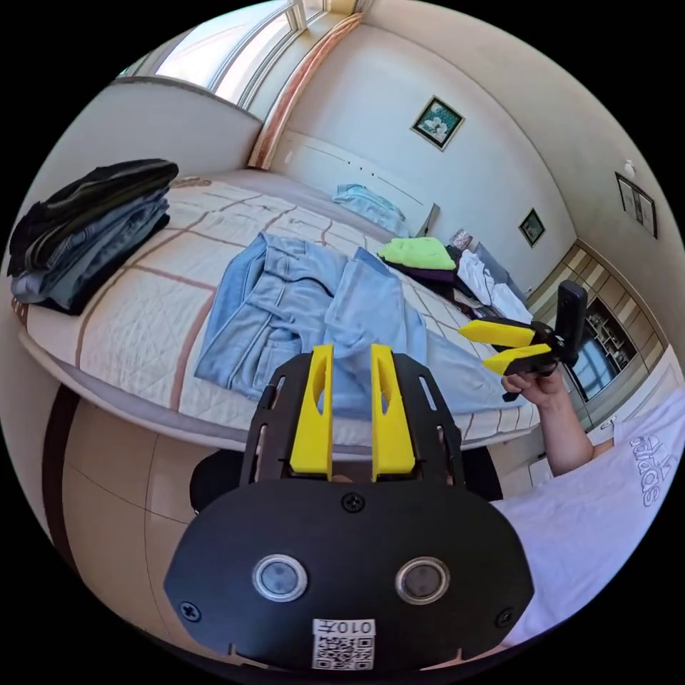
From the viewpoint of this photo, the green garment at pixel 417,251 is 35.4 inches away.
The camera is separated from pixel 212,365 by 8.4 inches.
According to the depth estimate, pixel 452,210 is 85.1 inches from the camera.
